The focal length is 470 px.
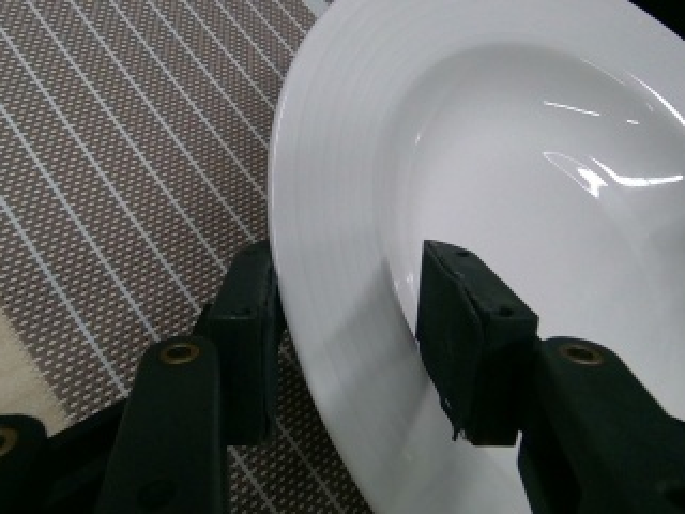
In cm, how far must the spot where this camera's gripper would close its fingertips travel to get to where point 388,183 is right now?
3.1

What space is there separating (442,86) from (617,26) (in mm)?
89

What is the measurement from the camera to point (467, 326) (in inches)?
3.10

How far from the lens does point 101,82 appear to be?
14.4 centimetres

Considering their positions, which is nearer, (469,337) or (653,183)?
(469,337)

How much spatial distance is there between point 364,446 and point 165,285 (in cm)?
7.0

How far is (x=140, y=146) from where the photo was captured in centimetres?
13.9

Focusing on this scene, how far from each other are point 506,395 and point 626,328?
0.118 metres

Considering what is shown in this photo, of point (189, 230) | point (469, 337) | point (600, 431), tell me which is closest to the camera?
point (600, 431)

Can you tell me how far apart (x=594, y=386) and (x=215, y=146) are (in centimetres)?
12.5

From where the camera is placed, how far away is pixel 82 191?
0.125 meters

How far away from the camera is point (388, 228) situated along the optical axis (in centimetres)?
12.1

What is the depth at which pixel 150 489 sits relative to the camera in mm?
47

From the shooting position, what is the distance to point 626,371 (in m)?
0.067

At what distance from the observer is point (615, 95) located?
18.2 cm

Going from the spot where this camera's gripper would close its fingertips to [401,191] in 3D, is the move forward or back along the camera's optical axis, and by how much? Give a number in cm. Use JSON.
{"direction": "forward", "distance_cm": 2.2}

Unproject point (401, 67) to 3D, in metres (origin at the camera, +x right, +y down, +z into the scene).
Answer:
(0.016, -0.053, 0.130)

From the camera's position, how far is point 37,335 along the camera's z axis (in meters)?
0.105

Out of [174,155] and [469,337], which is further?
[174,155]

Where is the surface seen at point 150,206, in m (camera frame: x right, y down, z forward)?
(-0.055, -0.015, 0.131)

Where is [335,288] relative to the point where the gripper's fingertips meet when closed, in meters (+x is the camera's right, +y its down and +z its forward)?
(-0.004, -0.001, -0.021)

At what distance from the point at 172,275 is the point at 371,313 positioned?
6.1 centimetres

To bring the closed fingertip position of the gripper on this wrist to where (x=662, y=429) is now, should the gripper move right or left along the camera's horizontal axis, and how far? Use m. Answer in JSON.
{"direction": "right", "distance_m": 0.035}

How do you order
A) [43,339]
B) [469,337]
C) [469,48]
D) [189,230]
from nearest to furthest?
[469,337], [43,339], [189,230], [469,48]

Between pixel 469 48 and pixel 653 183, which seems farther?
pixel 653 183

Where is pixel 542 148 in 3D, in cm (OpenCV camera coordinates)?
(7.5, -4.1, 17.9)
